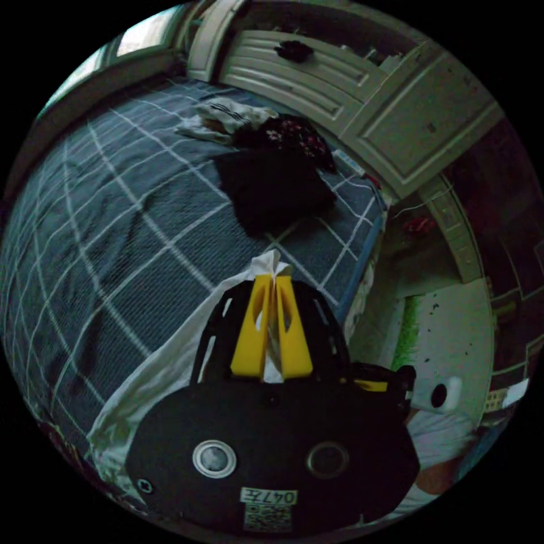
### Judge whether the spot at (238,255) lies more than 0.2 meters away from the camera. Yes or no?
Yes.

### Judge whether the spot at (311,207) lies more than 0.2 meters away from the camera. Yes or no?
Yes.

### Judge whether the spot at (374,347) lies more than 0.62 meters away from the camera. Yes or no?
Yes.

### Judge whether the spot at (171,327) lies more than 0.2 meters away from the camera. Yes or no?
Yes.

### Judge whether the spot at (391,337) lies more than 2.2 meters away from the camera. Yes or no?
No.

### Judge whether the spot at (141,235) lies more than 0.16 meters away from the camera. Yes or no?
Yes.

